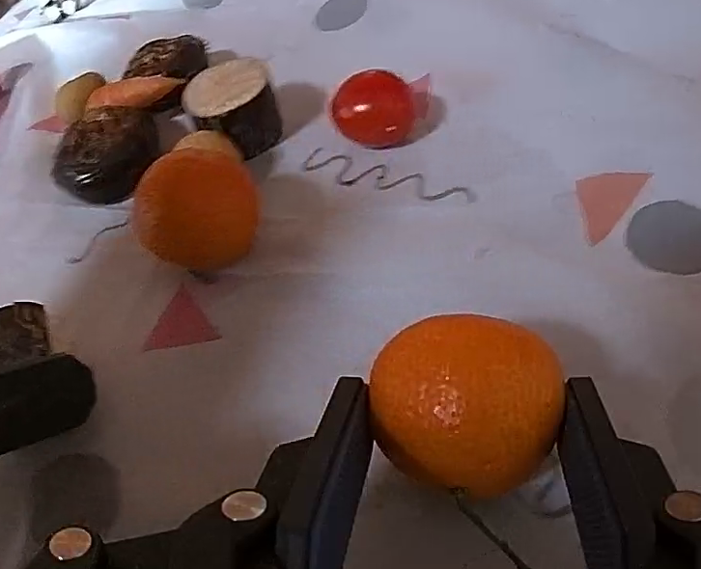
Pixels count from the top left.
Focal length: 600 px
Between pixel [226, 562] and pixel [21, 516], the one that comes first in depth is pixel [226, 562].
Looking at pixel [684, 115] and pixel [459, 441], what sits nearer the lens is pixel [459, 441].
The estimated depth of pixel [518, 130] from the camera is 19.9 cm.
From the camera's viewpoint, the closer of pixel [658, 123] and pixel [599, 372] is pixel [599, 372].
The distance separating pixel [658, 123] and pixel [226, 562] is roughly 19.5 cm.
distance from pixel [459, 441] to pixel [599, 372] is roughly 5.5 cm
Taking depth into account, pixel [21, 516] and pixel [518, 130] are 20.3 cm apart.
